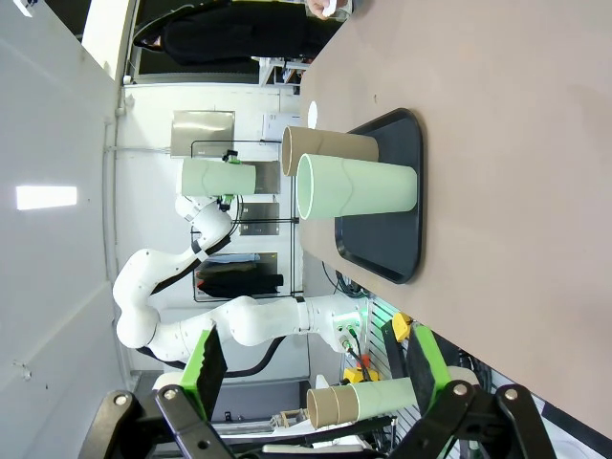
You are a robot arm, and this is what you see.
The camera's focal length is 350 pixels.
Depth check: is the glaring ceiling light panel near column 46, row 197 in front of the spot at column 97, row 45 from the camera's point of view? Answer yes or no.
yes

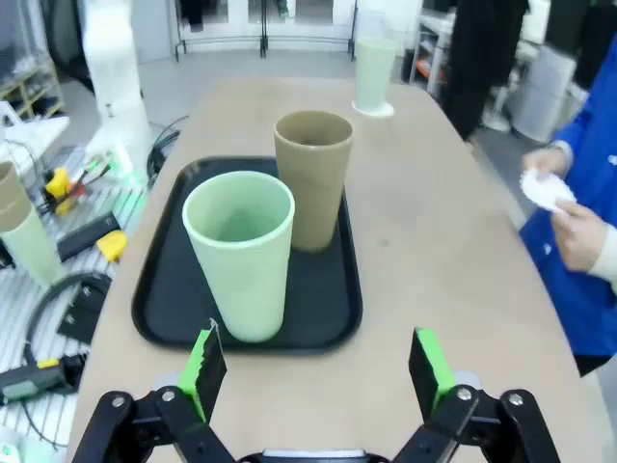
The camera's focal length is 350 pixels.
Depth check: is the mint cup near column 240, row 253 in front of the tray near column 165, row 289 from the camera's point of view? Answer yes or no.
yes

